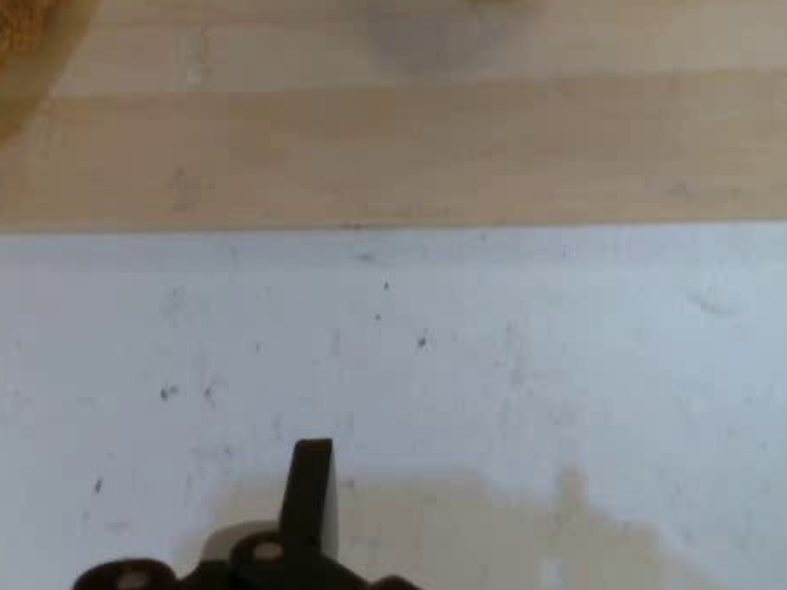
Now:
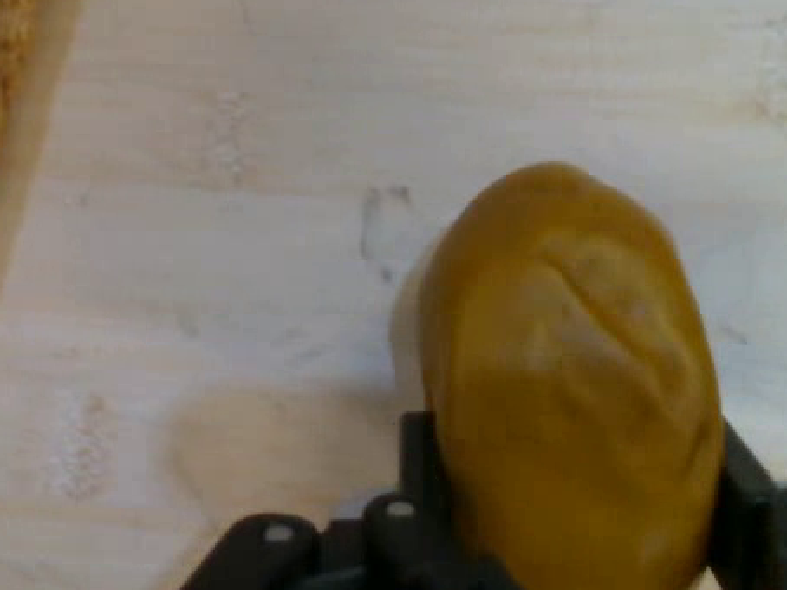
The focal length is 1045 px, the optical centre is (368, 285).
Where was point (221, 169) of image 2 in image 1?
out of view
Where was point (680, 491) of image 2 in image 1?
out of view
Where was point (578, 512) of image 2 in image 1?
out of view
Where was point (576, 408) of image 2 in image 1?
out of view
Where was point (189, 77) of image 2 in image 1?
out of view
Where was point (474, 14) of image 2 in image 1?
out of view
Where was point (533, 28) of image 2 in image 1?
out of view
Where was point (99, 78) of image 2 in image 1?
out of view
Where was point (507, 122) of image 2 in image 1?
out of view
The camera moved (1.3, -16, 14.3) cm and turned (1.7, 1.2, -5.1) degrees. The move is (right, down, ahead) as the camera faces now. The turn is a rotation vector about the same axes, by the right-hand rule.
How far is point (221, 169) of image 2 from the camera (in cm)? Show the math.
Same point in image 1: out of view, so can't triangulate
Estimated depth ≈ 23.5 cm
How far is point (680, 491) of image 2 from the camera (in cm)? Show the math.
Same point in image 1: out of view, so can't triangulate
Estimated depth ≈ 15.0 cm
